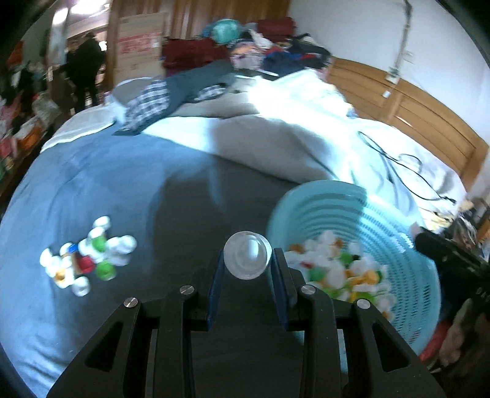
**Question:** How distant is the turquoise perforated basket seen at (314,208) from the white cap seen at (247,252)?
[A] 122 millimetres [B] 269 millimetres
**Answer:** [B]

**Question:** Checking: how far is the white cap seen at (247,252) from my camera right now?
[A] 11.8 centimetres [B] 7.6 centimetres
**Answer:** [A]

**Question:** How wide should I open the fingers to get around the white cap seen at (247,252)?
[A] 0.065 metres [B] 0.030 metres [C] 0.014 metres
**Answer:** [B]

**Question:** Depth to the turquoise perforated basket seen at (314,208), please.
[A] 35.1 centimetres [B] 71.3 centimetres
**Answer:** [A]

